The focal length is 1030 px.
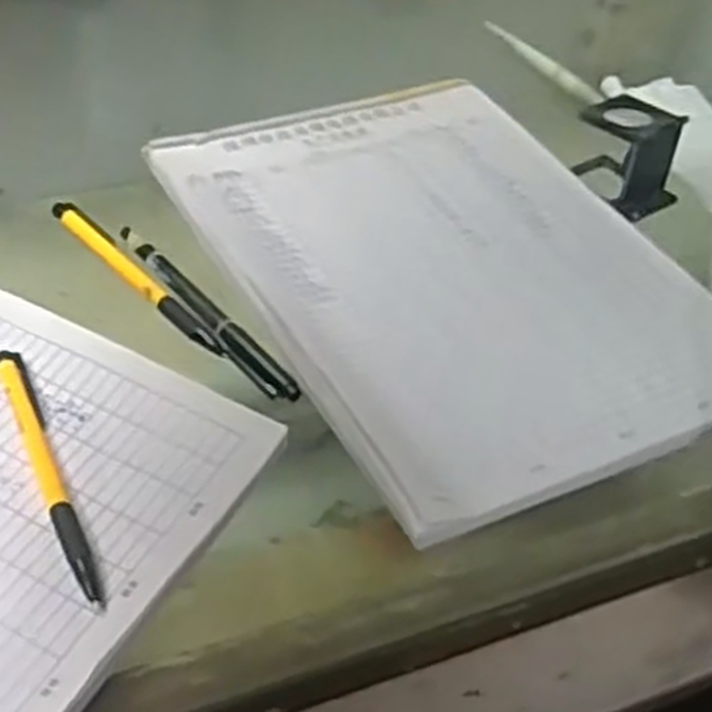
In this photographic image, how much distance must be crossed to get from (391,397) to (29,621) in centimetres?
18.6

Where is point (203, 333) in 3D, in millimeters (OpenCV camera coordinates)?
(-72, -10, 479)

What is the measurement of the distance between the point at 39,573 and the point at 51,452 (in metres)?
0.058

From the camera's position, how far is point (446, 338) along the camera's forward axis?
49.5 centimetres

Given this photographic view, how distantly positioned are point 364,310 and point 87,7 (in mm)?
438

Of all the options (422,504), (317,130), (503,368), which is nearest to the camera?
(422,504)

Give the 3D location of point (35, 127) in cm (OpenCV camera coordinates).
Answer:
(-25.8, -18.1, 81.8)

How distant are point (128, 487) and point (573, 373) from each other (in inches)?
8.38

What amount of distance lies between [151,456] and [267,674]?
4.10 inches

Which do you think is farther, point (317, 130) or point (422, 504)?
point (317, 130)

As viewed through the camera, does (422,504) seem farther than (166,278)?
No

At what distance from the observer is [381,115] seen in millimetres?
626

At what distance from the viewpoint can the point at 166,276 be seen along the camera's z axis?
503 millimetres

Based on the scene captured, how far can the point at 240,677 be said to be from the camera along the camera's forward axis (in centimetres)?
37.2

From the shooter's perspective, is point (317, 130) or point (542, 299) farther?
point (317, 130)

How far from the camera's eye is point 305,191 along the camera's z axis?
0.564 meters

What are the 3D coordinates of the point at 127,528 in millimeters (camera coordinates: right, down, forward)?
(-90, 68, 391)

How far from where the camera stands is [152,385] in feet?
1.468

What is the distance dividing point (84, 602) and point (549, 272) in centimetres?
28.9

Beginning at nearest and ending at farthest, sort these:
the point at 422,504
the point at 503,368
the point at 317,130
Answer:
the point at 422,504
the point at 503,368
the point at 317,130

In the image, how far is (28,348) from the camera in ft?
1.472

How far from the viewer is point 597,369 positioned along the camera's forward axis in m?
0.488

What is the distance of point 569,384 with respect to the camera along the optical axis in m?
0.482
